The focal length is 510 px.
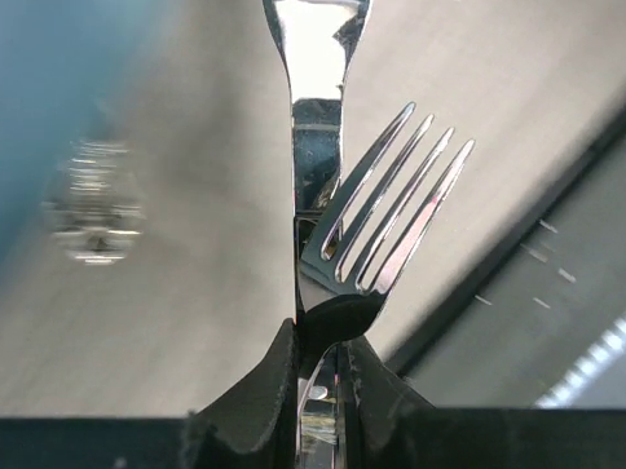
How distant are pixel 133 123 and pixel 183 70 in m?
0.021

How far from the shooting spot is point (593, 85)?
200 mm

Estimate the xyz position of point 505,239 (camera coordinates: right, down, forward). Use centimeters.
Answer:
(8.7, 0.2, 22.7)

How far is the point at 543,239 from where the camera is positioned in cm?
23.3

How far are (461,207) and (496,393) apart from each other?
13.2 centimetres

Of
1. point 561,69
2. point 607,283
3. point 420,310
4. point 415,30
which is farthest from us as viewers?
point 607,283

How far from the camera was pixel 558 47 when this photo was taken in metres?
0.186

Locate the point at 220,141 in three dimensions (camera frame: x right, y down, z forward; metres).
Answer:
(-0.028, -0.029, 0.161)

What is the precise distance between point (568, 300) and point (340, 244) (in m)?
0.186

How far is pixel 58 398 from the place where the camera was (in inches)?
7.33

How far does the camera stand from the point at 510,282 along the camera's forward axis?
0.239m

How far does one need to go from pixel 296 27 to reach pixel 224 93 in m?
0.047

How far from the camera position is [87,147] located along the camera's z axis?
0.485ft

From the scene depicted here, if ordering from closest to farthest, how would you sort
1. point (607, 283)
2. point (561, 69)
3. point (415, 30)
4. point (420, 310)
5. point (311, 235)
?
point (311, 235) < point (415, 30) < point (561, 69) < point (420, 310) < point (607, 283)

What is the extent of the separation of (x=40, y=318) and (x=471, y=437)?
0.170 m

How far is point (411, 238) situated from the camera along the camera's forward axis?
137mm

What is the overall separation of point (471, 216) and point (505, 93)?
5.1cm

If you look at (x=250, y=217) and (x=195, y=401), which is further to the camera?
(x=195, y=401)

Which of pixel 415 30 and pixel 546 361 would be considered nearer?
pixel 415 30

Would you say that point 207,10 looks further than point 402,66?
No

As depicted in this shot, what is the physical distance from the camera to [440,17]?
166 mm

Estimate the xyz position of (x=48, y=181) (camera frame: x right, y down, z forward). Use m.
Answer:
(-0.075, -0.015, 0.148)

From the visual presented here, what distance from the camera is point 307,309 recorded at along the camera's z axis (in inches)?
4.97
